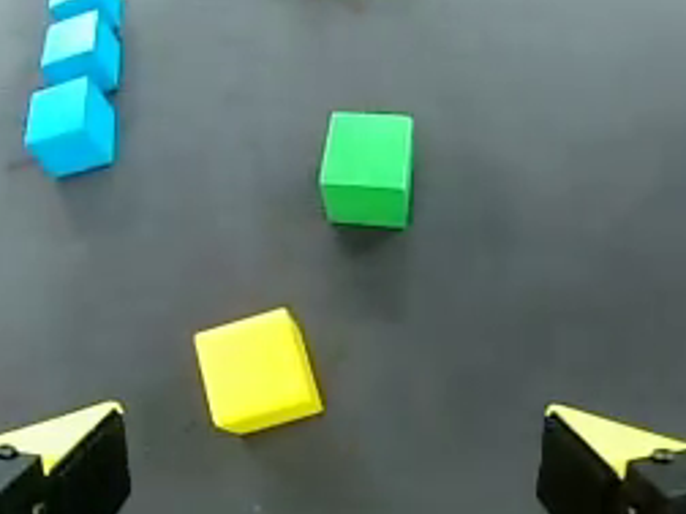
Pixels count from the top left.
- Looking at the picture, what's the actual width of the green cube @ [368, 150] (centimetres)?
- Approximately 3 centimetres.
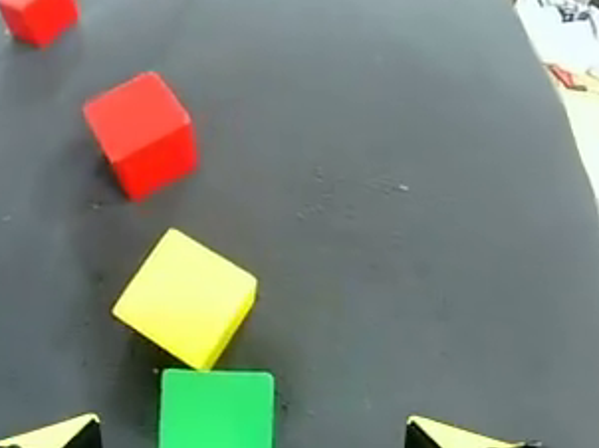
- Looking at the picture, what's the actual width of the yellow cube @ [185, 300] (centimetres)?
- Approximately 3 centimetres.
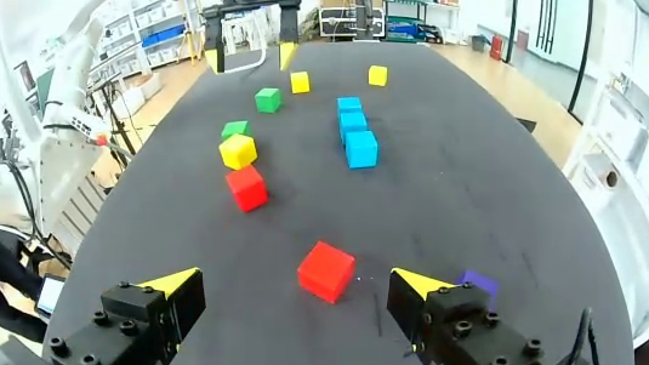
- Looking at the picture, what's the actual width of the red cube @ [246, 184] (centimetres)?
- Approximately 3 centimetres.
